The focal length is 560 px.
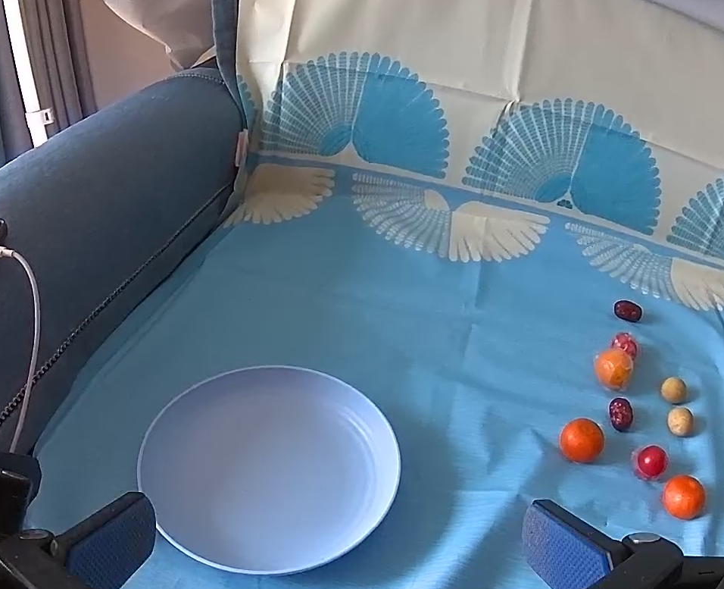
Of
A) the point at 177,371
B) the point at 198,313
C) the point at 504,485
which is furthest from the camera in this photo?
the point at 198,313

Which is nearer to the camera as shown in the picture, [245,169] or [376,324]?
[376,324]

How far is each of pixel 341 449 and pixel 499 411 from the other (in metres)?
0.147

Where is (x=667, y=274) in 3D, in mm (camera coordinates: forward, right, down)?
(666, 399, -37)

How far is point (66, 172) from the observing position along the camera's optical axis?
1.669 feet

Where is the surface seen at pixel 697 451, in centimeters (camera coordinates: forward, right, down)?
(44.0, 31.1, 13.3)

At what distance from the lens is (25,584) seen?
0.212ft

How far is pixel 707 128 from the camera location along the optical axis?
636mm

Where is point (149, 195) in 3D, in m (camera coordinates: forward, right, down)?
(0.585, -0.230, -0.113)

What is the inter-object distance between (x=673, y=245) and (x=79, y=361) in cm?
74.9

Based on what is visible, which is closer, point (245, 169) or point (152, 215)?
point (152, 215)

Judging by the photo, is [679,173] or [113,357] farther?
[679,173]

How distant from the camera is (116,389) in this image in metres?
0.458

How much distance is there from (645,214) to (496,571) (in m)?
0.556

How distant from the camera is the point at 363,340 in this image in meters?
0.555

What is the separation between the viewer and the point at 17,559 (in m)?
0.071

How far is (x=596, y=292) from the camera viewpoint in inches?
24.90

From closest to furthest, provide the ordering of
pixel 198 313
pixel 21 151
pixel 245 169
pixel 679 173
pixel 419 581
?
pixel 419 581
pixel 198 313
pixel 679 173
pixel 245 169
pixel 21 151

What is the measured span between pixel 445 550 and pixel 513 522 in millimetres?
56

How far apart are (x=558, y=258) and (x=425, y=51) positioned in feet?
1.041

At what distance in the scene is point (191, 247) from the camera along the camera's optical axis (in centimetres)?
68.1

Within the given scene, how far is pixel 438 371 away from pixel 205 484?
0.238 m

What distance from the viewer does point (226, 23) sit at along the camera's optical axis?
0.745 meters
